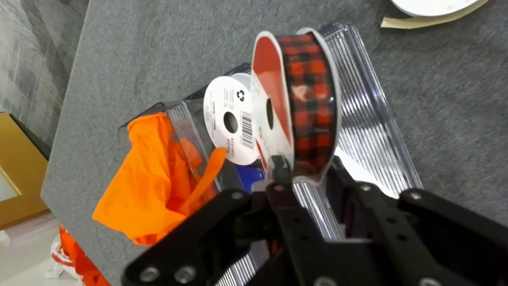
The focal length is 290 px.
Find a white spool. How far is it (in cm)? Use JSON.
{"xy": [228, 99], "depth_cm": 25.1}
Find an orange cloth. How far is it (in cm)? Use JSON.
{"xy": [154, 194], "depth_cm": 21.3}
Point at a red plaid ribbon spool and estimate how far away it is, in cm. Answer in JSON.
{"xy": [297, 84], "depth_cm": 13.7}
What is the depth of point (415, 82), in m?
0.251
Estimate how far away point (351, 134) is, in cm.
28.0
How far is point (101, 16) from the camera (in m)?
0.422
